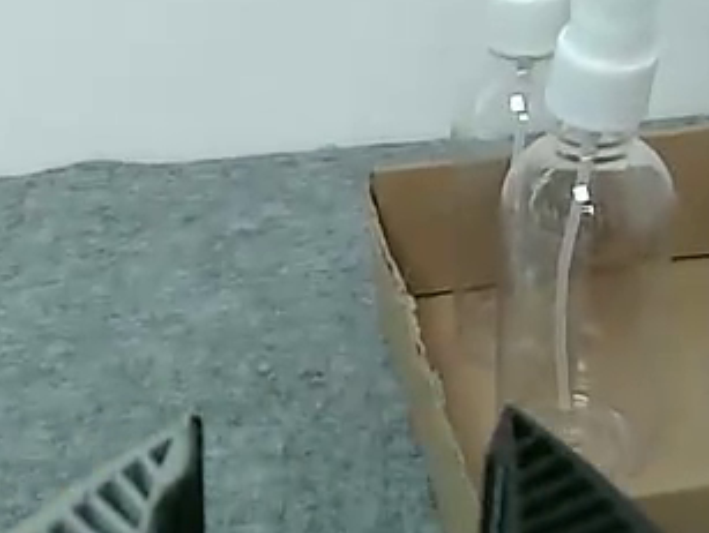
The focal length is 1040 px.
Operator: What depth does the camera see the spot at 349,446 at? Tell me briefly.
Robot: The camera is separated from the spot at 349,446 by 13.5 in.
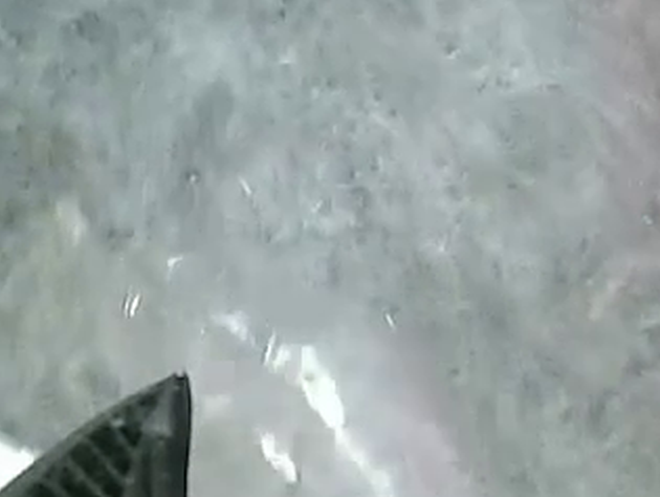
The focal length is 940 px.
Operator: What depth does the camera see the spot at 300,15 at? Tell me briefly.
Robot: The camera is separated from the spot at 300,15 by 8.0 in.
